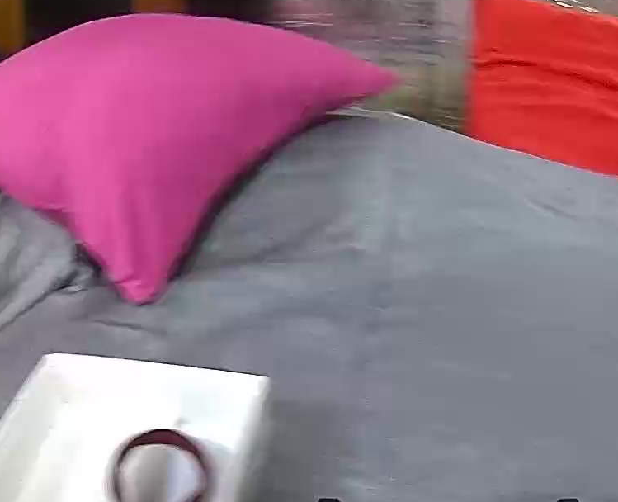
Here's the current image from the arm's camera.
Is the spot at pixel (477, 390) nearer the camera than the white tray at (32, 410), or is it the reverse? the white tray at (32, 410)
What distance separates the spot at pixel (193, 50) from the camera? 0.431 meters
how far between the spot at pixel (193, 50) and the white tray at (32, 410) 0.322 meters
